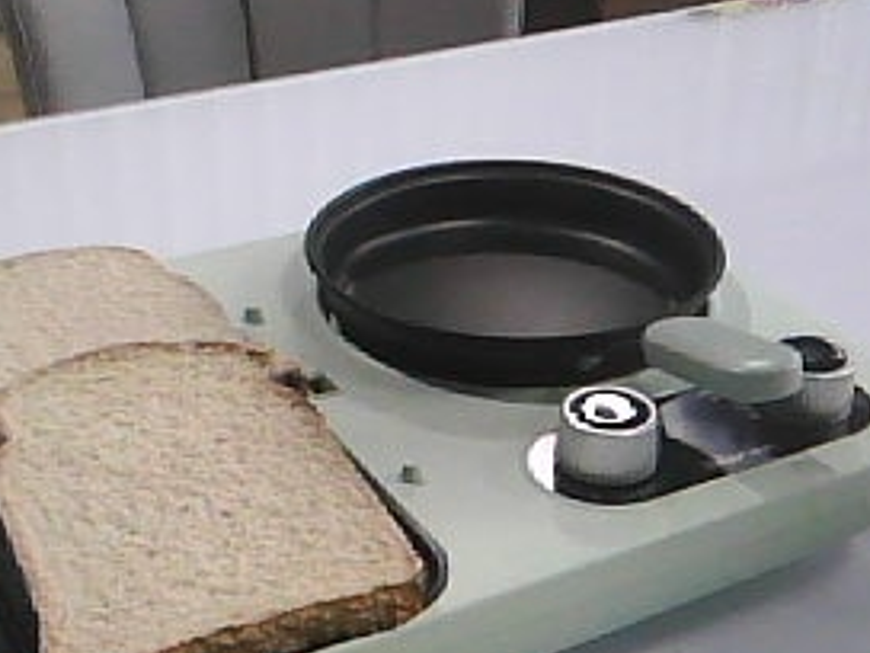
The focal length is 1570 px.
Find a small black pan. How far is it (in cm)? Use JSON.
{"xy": [468, 270], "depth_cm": 64.3}
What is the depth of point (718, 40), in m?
1.080
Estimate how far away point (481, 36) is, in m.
1.451
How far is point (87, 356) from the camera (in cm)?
50.3
